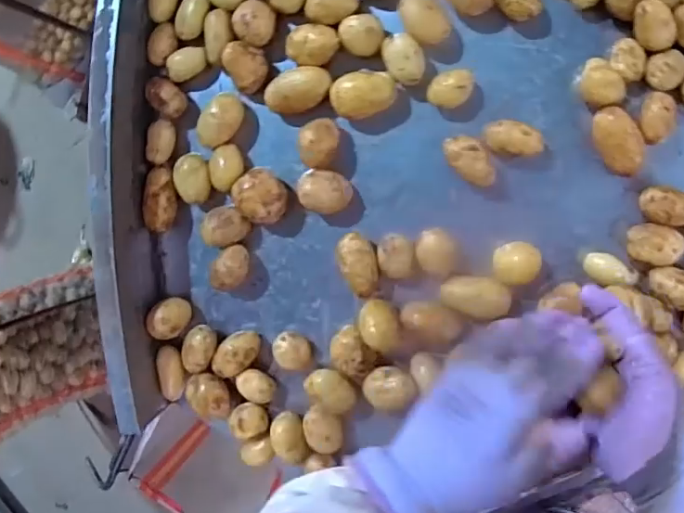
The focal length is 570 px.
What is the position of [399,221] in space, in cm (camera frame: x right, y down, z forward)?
(5.0, -3.1, 51.1)

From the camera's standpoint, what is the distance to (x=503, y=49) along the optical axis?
0.466 metres

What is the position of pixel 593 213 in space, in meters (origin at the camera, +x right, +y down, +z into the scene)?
(0.219, -0.044, 0.473)

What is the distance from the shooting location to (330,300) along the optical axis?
0.526 m

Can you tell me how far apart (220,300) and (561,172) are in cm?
33.4

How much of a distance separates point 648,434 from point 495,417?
10.8 centimetres

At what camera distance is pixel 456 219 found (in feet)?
1.653

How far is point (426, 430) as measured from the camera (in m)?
0.358

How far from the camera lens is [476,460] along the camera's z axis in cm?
33.2

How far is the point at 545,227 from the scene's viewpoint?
0.485 m

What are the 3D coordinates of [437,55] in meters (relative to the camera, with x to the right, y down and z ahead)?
(0.072, -0.177, 0.473)

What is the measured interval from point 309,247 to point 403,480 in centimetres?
24.9

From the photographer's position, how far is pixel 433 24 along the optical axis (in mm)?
448

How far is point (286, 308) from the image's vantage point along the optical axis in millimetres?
530

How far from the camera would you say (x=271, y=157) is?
51.6 cm
